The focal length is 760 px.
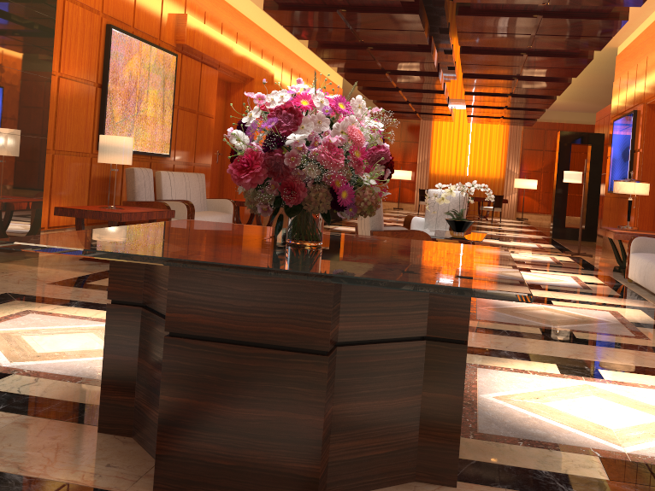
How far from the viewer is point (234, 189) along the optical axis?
1395cm

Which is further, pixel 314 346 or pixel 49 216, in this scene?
pixel 49 216

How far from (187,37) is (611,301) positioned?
6.58 meters

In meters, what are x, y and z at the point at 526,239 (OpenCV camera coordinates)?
(4.30, -0.14, 16.51)

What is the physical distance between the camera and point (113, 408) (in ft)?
9.35

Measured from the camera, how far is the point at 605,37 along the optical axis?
10571mm

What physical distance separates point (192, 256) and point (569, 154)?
1645 centimetres

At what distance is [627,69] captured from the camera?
14333 millimetres

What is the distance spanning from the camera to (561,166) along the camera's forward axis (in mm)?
17485

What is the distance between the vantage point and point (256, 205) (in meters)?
2.79

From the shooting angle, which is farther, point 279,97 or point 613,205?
point 613,205

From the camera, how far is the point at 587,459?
3005 mm

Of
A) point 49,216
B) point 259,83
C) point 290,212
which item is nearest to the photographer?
point 290,212

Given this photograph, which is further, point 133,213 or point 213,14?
point 213,14

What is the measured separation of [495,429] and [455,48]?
48.4 ft

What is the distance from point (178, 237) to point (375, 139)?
32.3 inches

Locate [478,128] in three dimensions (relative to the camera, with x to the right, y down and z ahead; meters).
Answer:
(5.80, -4.50, 28.93)

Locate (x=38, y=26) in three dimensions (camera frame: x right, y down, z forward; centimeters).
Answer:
(-278, -210, 709)

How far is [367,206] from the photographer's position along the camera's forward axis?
9.13 feet

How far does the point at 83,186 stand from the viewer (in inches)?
330

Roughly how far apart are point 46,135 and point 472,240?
439 centimetres

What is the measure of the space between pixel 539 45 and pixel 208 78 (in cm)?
519

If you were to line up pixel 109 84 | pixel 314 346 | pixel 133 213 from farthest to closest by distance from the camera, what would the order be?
pixel 109 84
pixel 133 213
pixel 314 346
